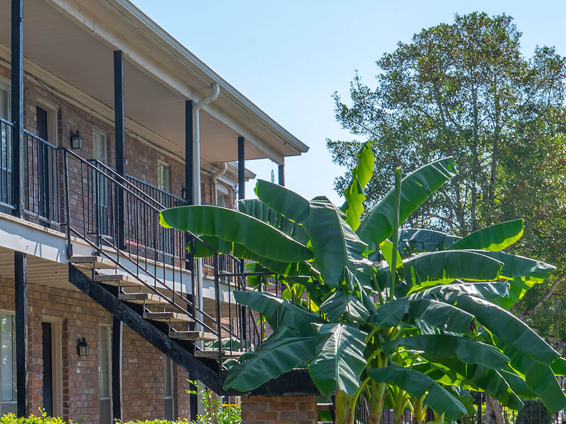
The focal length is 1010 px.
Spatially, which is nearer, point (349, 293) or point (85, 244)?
point (349, 293)

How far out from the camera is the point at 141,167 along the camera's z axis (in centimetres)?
1869

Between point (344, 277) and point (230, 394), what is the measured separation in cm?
324

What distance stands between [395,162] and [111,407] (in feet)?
29.4

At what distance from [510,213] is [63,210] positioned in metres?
9.64

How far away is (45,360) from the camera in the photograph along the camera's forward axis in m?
15.7

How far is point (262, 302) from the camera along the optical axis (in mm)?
9689

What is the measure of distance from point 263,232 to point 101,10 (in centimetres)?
419

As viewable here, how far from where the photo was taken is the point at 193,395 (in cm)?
1476

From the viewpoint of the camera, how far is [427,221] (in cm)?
2174

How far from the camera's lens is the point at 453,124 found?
2148 cm

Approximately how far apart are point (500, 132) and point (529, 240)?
7.79 feet

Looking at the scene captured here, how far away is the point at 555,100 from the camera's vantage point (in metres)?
21.3

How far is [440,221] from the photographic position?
21882mm

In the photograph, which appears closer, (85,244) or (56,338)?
(85,244)

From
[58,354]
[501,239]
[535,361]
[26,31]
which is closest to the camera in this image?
[535,361]

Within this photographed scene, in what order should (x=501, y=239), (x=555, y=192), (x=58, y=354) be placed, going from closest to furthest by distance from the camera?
(x=501, y=239), (x=58, y=354), (x=555, y=192)

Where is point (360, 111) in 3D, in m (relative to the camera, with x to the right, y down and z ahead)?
(1.62, -2.13, 22.24)

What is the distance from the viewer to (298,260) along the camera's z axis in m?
9.61

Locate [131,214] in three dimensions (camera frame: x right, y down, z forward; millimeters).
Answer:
(-2292, 33, 15286)

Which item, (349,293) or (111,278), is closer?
(349,293)

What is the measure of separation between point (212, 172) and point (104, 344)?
5.92 m

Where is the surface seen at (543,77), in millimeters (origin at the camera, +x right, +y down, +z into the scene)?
(5138, -2661, 21209)
